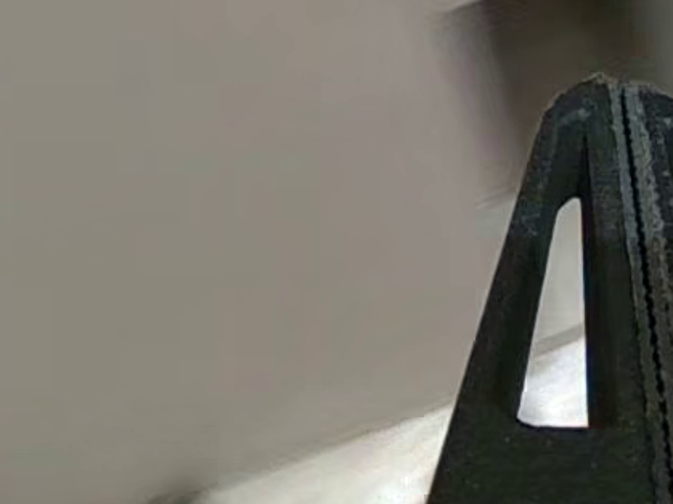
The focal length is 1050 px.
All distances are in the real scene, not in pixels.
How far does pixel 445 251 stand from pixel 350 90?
159 millimetres

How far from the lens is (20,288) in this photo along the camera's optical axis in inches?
17.36

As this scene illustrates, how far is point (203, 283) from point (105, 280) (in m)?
0.043

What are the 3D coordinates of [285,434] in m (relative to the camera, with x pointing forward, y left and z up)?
(0.703, 0.030, -0.116)

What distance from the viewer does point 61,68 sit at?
0.324 m

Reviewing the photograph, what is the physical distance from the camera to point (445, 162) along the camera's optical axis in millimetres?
429

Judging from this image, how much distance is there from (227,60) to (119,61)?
0.106 feet

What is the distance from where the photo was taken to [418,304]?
1.838ft

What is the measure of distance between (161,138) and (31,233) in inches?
2.75

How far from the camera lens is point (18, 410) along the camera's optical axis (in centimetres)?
55.4

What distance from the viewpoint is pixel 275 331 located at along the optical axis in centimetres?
54.4

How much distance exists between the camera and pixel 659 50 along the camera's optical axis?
0.638 metres

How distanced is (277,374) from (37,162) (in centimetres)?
26.3

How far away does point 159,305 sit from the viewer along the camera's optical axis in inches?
19.05

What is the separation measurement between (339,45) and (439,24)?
34mm

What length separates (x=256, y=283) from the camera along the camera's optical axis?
487 mm

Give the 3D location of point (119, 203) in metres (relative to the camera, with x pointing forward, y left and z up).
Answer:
(0.401, 0.077, 0.019)

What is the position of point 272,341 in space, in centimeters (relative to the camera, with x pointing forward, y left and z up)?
(55.6, 3.0, -4.4)
